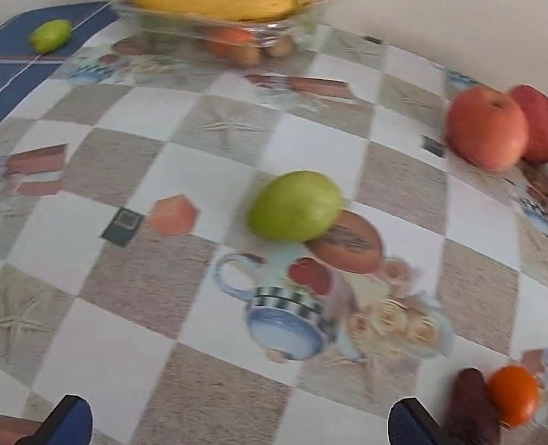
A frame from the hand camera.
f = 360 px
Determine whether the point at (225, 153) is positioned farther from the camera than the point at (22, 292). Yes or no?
yes
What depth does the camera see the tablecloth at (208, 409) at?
160 millimeters
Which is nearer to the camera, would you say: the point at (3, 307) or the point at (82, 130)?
the point at (3, 307)
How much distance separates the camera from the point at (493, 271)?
218 millimeters
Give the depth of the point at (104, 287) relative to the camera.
190 millimeters
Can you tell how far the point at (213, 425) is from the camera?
156 millimeters
